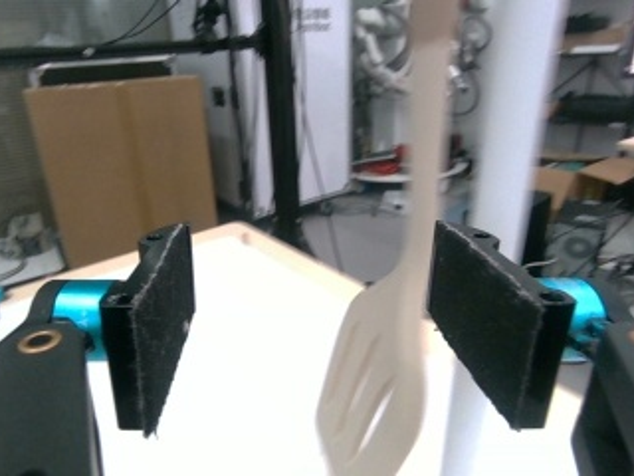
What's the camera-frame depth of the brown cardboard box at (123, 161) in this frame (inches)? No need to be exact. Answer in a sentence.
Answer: The depth of the brown cardboard box at (123, 161) is 77in.
